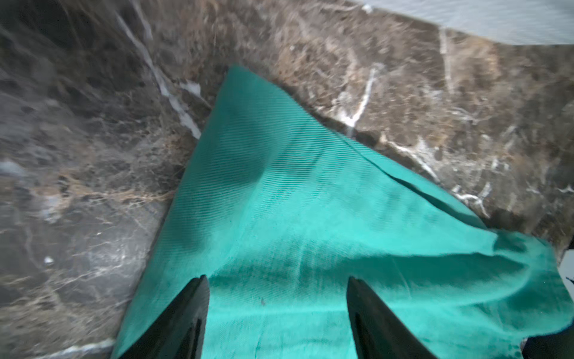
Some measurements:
- how much to nudge the hand left or right for the teal cloth at pixel (296, 211)
Reply in plain English.
- Taken left-right from the claw, the teal cloth at pixel (296, 211) is located 1.0 centimetres right.
- how far forward along the gripper's pointing direction is the teal cloth at pixel (296, 211) relative to the finger tips
Reply in plain English.
- Along the tool axis, the teal cloth at pixel (296, 211) sits beyond the tool tip by 5.9 centimetres.
